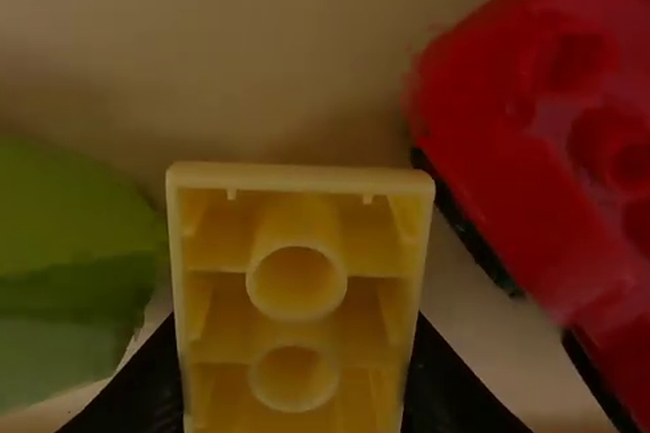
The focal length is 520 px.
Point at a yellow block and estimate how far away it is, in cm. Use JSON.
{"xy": [293, 324], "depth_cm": 7.2}
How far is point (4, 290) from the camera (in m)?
0.064
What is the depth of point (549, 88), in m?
0.061
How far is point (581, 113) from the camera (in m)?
0.060
